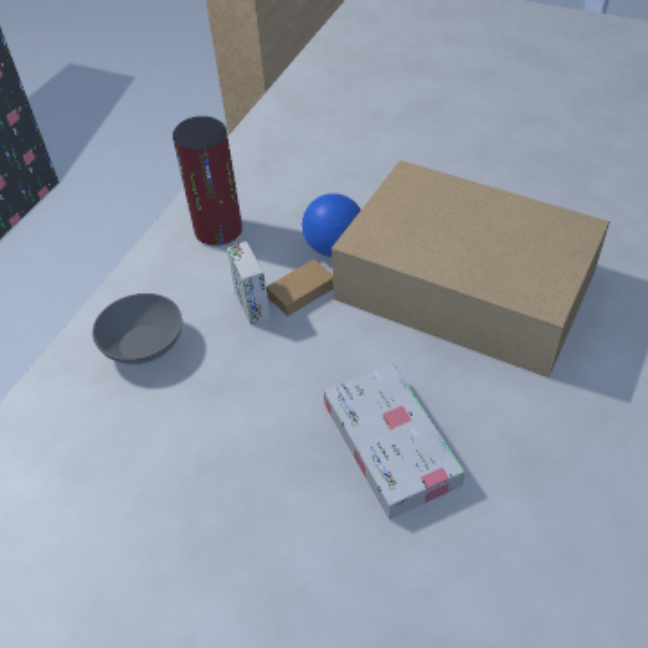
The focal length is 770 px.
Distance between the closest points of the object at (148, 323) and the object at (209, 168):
0.104 m
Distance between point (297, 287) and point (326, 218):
0.075 m
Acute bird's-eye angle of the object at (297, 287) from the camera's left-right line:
38°
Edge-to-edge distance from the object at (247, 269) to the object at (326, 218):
0.067 m
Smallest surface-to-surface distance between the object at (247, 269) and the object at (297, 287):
0.007 m
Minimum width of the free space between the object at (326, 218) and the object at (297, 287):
0.009 m
